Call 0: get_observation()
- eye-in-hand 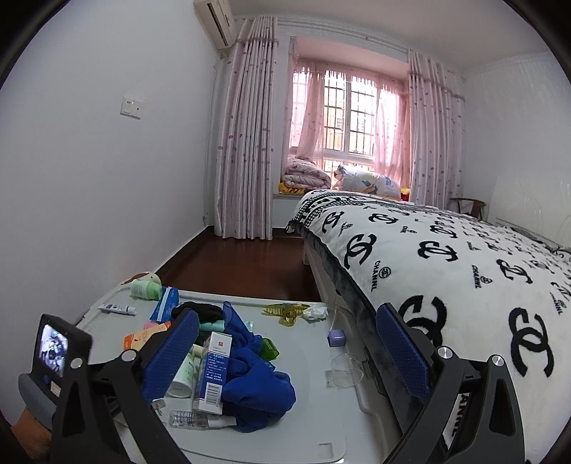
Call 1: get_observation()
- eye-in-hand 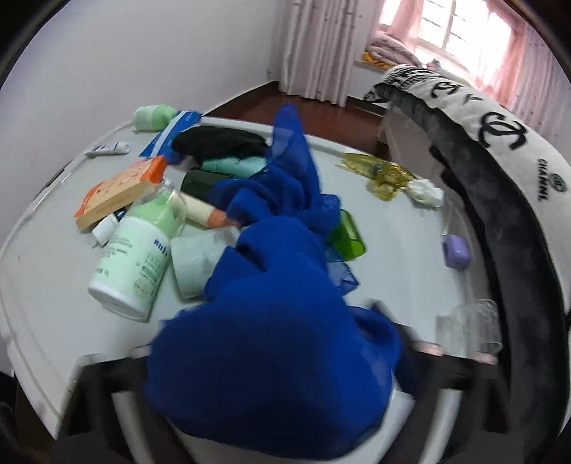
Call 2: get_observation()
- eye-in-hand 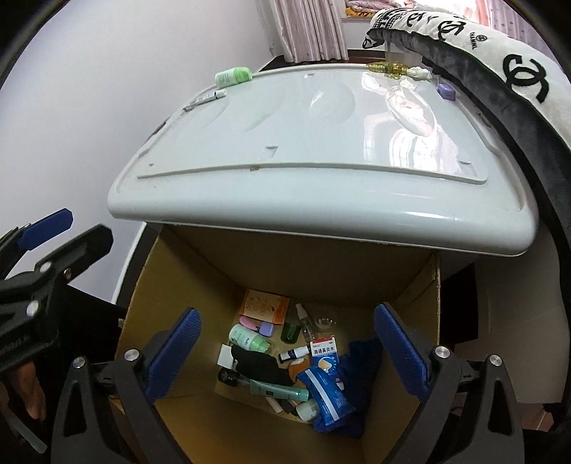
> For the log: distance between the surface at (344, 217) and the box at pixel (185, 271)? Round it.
0.29 meters
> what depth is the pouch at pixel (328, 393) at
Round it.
0.33 meters
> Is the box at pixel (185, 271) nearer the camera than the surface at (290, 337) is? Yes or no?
yes
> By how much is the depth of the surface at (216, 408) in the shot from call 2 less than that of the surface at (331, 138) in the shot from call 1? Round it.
0.81 meters
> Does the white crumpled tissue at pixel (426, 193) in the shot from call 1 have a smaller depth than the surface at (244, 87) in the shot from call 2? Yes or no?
yes
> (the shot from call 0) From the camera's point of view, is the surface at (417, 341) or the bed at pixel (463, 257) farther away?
the bed at pixel (463, 257)
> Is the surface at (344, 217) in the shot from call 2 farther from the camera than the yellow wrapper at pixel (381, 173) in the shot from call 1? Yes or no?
no
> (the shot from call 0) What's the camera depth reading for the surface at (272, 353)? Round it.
0.35 meters
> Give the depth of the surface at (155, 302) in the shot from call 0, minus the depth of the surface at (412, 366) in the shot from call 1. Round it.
0.40 meters
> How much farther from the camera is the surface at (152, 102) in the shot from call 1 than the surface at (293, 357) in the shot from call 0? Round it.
0.23 meters
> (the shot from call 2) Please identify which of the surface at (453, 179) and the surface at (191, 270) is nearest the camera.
the surface at (453, 179)
